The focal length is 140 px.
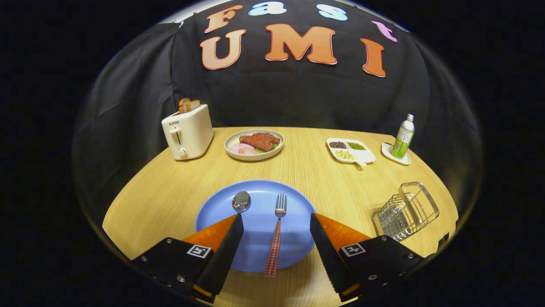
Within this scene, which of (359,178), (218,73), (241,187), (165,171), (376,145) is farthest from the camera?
(218,73)

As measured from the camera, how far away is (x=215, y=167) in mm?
389

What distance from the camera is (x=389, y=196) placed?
238 millimetres

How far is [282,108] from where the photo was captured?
2.321 feet

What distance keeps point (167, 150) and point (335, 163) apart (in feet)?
2.23

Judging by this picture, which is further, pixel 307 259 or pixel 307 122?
pixel 307 122

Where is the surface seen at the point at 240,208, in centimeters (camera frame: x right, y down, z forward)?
(-5.9, 11.6, 23.8)

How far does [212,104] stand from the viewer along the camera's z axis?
761 mm

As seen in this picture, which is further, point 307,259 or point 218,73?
point 218,73

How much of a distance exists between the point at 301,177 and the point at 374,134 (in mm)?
578

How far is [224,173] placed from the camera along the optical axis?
0.36 metres

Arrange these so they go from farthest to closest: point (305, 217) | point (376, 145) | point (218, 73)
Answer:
1. point (218, 73)
2. point (376, 145)
3. point (305, 217)

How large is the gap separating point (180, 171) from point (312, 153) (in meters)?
0.42

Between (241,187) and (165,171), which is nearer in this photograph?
(241,187)

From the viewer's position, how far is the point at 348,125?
69.7 centimetres

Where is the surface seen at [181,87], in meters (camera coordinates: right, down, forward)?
(-0.615, -0.513, 0.700)

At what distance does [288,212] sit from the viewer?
0.23 meters

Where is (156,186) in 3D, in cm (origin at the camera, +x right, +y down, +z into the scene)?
(-33.8, 10.3, 29.6)

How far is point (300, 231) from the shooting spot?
7.69 inches

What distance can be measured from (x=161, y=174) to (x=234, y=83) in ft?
2.04

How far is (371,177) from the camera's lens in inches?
12.45

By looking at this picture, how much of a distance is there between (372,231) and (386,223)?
0.109 feet

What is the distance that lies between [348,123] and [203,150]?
2.384ft
